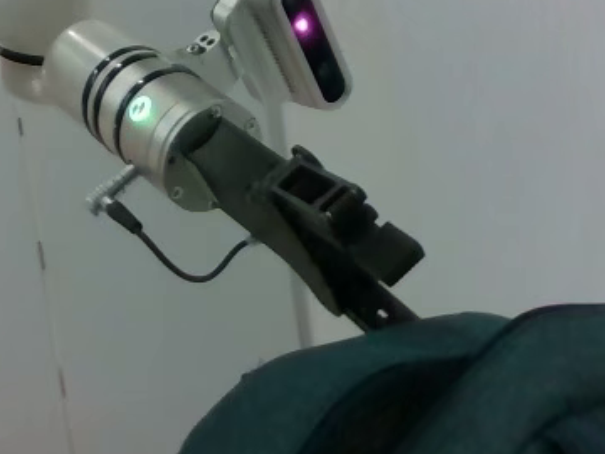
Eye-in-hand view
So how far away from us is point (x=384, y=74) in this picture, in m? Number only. 1.03
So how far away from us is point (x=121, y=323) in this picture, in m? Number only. 1.48
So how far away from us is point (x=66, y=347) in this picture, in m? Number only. 1.47
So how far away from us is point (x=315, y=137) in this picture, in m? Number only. 1.24
